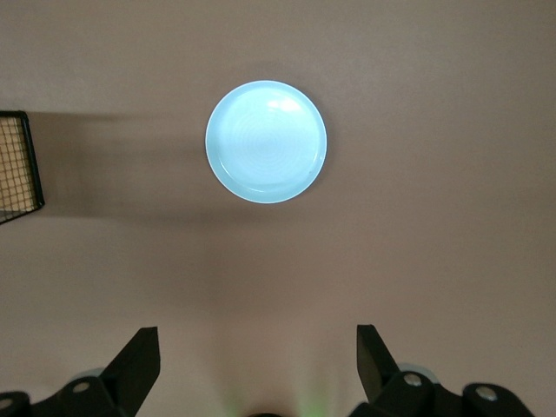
How wide must the gripper open to fit around the plate (centimeters)? Roughly is fine.
Roughly 19 cm.
The plate is how far from the camera (centimeters)? Roughly is fine.
Roughly 53 cm.
